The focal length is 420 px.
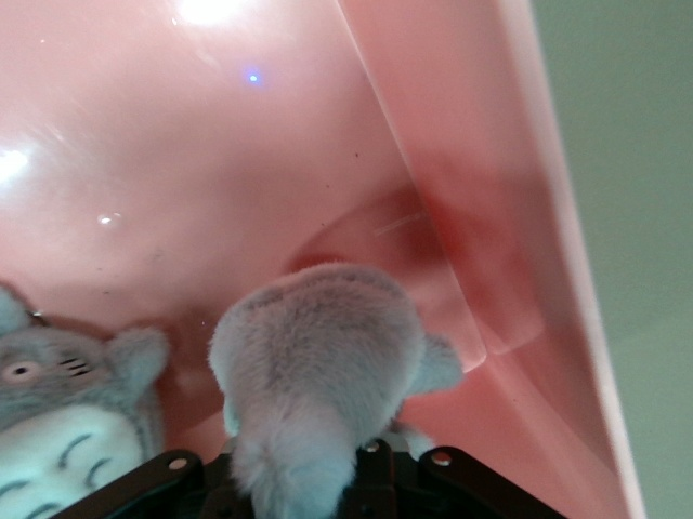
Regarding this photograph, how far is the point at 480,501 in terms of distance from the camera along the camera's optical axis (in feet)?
0.30

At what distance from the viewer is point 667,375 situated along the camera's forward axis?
23.8 cm

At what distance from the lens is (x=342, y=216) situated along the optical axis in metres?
0.17

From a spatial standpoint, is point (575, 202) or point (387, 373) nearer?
point (387, 373)

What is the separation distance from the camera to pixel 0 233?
155mm

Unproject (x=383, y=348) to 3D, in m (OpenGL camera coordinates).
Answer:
(0.011, -0.027, -0.130)

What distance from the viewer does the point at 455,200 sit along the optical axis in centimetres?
16.1

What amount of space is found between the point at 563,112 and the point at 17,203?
205 millimetres

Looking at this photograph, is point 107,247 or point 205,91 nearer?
point 205,91

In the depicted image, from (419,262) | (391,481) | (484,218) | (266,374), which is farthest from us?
(419,262)

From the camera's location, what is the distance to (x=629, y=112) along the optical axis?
16.2 centimetres

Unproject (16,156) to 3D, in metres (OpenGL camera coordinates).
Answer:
(-0.114, 0.036, -0.143)

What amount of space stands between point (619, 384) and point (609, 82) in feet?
0.56

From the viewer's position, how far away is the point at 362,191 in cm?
16.4

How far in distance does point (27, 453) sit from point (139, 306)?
6.3cm

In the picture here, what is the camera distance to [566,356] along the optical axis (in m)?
0.19

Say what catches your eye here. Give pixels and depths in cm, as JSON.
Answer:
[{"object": "grey plush toy", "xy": [314, 357], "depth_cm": 12.3}]

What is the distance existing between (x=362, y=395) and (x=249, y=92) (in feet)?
0.35
